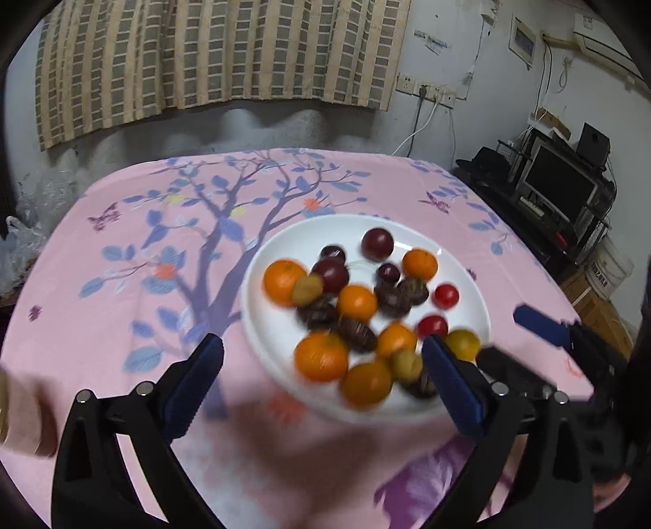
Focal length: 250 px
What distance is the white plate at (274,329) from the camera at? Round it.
Roughly 21 cm from the viewpoint.
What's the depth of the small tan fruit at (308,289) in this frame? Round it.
21 cm from the camera.
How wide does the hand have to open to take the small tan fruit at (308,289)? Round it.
Roughly 3 cm.
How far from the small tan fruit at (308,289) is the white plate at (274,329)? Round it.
Close to 5 cm.
